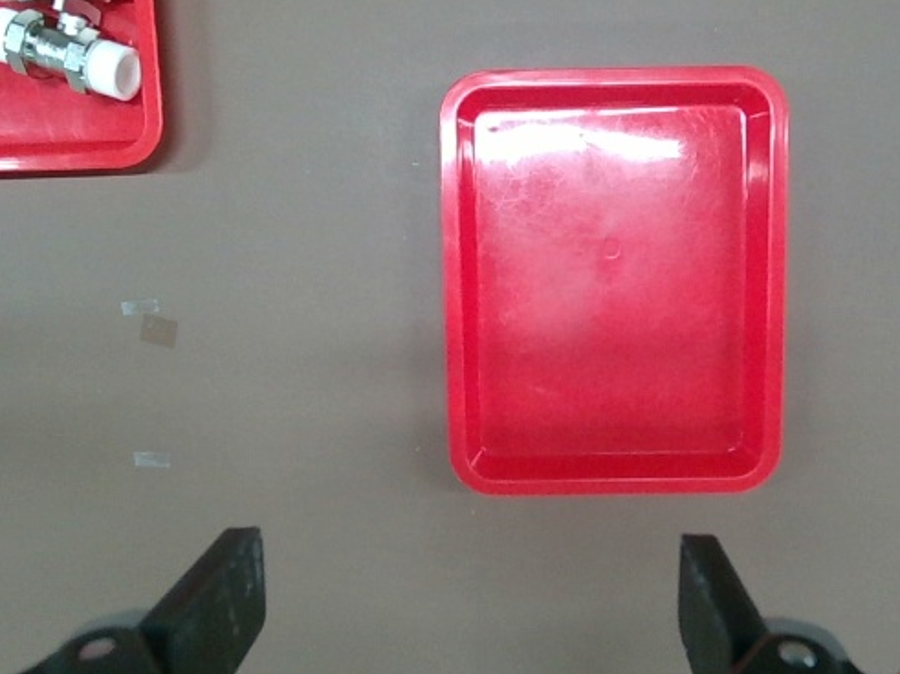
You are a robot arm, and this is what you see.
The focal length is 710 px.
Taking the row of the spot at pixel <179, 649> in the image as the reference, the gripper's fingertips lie above it.
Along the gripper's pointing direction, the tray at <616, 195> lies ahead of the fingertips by 416 millimetres.
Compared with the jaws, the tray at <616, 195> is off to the right.
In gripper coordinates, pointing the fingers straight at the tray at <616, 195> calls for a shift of 88 millimetres to the right and 88 millimetres up.
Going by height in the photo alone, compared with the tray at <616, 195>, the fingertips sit lower.
